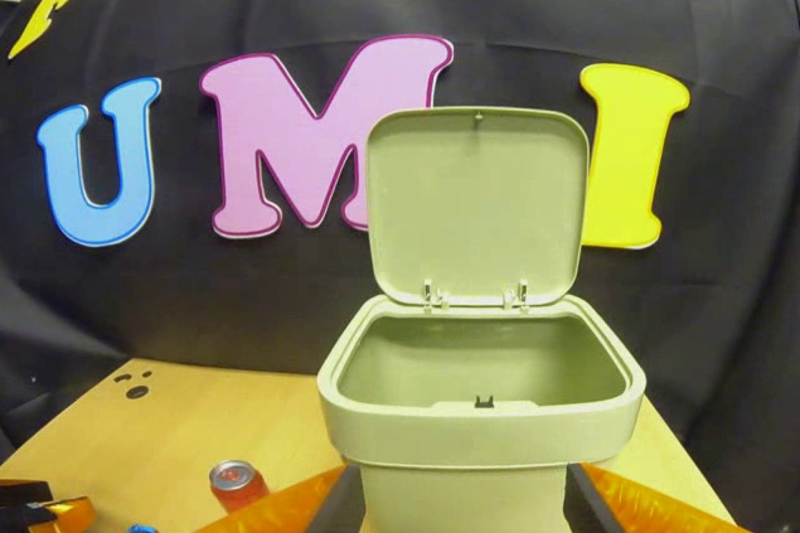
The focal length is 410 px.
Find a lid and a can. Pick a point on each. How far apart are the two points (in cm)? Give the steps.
Lid: pixel (474, 166), depth ≈ 32.3 cm
Can: pixel (238, 485), depth ≈ 31.8 cm
Gap in the image plane ≈ 40.3 cm
Depth gap = 32.3 − 31.8 = 0.5 cm
Total distance = √(gap in the image plane² + depth gap²) = √(40.3² + 0.5²) = 40.3 cm
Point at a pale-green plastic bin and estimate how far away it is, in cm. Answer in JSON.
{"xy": [474, 337], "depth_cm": 39.9}
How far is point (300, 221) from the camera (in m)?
0.530
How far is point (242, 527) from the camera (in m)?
0.088
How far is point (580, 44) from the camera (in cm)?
41.0
